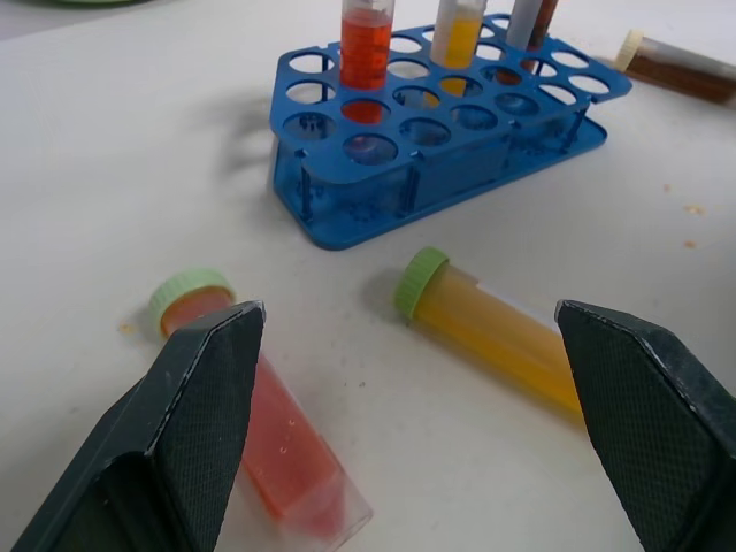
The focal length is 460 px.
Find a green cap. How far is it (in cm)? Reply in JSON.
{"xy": [426, 263], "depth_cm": 19.6}
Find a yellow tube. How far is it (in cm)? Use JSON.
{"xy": [445, 301], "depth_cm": 19.6}
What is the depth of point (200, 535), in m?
0.07
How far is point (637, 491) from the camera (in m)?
0.07
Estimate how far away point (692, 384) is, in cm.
6.5
